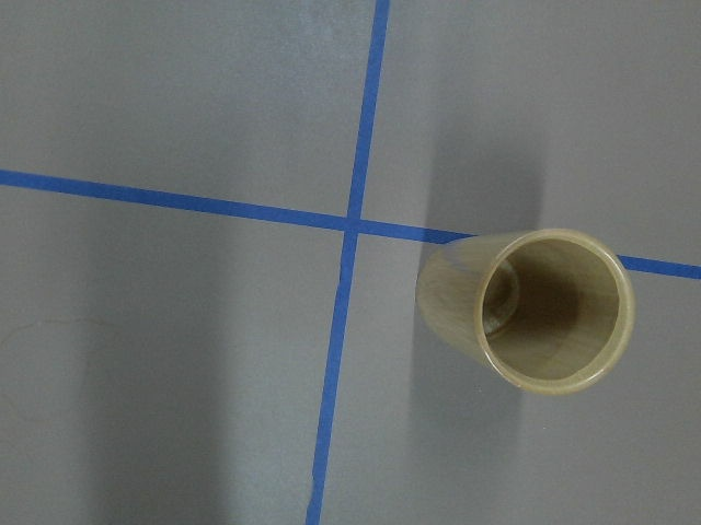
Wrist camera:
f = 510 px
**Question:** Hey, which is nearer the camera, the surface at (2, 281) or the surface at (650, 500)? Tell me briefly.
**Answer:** The surface at (2, 281) is in front.

